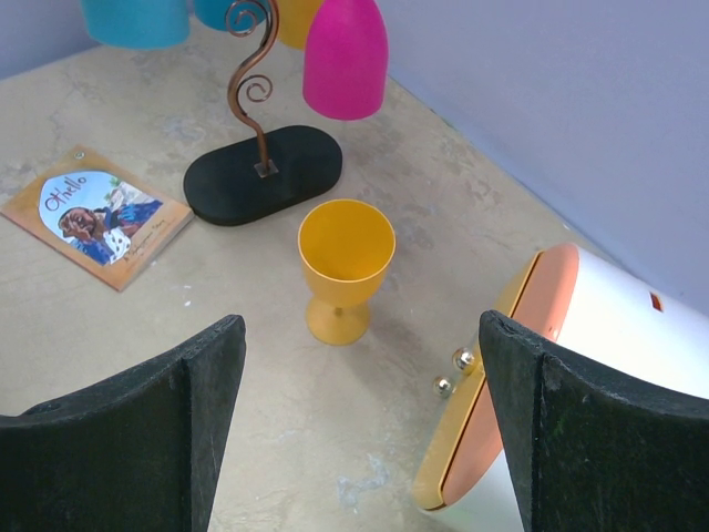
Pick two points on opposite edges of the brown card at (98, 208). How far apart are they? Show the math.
Physical span ~ 13.6 cm
Edges: (67, 256), (124, 170)
Span in the image = sqrt((124 - 67)**2 + (256 - 170)**2) = 103 px
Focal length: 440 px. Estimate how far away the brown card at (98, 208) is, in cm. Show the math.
Depth = focal length * physical span / span in the image = 440 * 13.6 / 103 = 58.1 cm
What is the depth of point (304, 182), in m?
0.584
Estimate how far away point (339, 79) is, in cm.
39.7
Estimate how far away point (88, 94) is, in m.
0.644
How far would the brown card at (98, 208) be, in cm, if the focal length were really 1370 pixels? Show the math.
Depth = focal length * physical span / span in the image = 1370 * 13.6 / 103 = 180.9 cm
